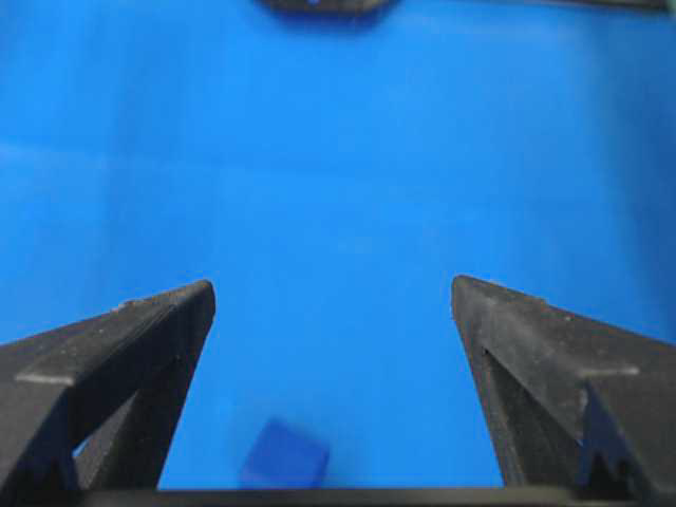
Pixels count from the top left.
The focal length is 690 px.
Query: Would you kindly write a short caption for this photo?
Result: A gripper's two dark fingers reach over a bright blue surface with a small blue object on it.
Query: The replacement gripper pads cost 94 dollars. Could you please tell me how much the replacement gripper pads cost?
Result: The replacement gripper pads cost 94 dollars.
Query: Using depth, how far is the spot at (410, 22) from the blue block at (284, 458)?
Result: 0.450 m
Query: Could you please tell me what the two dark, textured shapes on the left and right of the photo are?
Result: They appear to be the fingers of the gripper that the camera is mounted on.
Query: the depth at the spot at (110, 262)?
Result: 0.477 m
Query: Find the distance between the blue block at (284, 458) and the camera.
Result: 0.364 m
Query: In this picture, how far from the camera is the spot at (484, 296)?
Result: 0.132 m
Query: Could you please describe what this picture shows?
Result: It shows a close view of a bright blue surface with two dark gripper fingers at the sides, a small darker blue block-like object near the bottom, and part of a dark object at the top edge.
